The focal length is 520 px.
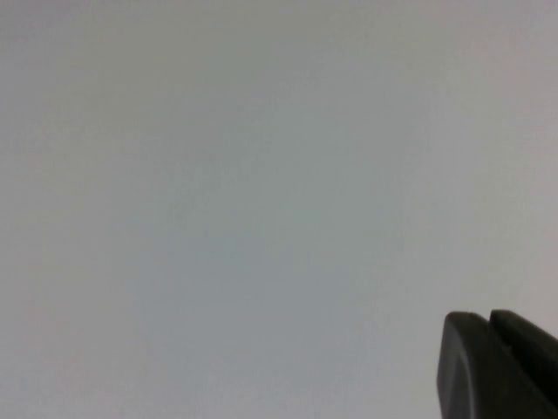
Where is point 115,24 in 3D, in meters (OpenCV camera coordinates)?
(-0.141, -0.169, 0.467)

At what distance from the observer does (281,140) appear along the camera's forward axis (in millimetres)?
467

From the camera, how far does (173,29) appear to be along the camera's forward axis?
0.465m

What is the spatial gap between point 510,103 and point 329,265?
21.0 cm

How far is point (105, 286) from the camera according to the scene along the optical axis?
0.485 metres

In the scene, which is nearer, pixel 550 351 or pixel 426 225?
pixel 550 351

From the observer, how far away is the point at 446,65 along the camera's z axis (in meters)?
0.457

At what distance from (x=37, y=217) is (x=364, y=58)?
326mm

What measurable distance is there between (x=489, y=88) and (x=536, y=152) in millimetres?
69

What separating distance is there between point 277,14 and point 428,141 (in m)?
0.172

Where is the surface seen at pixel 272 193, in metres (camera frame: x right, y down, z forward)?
(-0.003, -0.021, 0.472)

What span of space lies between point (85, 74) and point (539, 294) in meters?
0.445

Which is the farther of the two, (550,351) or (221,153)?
(221,153)

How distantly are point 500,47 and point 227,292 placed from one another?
320mm

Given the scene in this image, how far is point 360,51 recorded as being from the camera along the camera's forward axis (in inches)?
18.07

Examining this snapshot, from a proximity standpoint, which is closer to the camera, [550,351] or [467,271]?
[550,351]

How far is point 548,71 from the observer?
45.3cm

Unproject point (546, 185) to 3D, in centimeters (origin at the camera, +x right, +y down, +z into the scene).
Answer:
(23.4, -2.7, 46.0)

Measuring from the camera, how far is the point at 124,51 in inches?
18.42

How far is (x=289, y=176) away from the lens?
47.0 centimetres

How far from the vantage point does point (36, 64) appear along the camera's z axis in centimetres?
47.3
